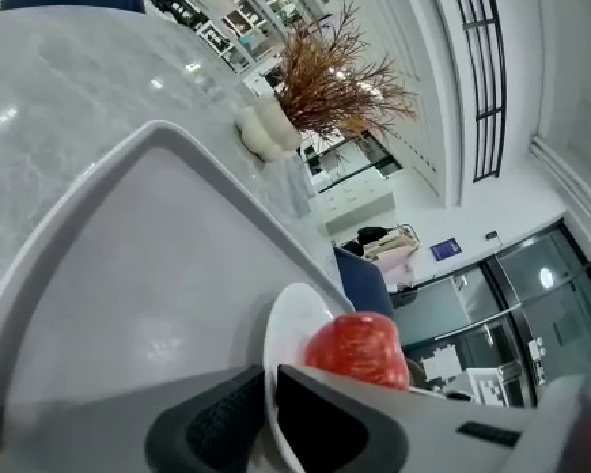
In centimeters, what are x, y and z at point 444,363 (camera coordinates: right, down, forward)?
(229.5, 177.8, 238.3)

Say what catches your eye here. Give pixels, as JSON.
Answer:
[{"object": "apple", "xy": [359, 348]}]

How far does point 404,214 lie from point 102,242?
426.2 cm

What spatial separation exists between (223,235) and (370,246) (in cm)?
327.1

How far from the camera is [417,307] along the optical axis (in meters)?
3.048

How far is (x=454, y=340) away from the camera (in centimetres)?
248.7

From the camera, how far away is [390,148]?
15.422ft

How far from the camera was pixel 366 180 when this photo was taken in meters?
4.049

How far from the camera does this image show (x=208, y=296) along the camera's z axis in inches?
4.44

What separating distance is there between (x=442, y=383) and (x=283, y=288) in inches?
142.59

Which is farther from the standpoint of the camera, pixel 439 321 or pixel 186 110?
pixel 439 321

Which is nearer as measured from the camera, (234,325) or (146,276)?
(146,276)

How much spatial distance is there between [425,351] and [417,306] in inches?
28.94

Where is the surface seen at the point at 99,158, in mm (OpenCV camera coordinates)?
(-119, -55, 94)

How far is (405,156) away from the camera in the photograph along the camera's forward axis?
4291 millimetres

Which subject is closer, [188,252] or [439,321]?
[188,252]

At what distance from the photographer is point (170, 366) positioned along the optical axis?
72 mm

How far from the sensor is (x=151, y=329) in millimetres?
73
